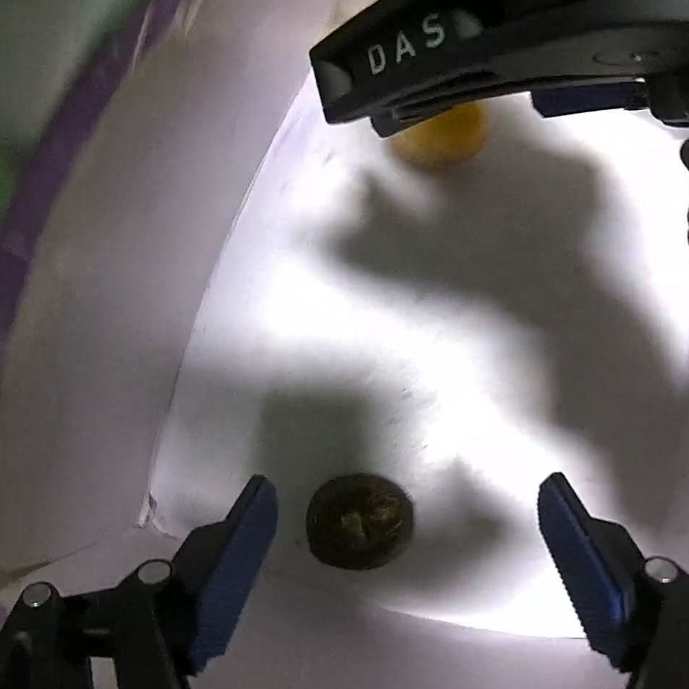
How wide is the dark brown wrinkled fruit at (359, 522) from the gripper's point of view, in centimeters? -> 4.2
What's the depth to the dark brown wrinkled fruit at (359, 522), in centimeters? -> 16.3
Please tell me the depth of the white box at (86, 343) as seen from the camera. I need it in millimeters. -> 99
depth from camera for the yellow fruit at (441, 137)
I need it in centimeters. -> 15.7
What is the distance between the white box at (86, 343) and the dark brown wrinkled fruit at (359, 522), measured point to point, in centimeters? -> 11.5
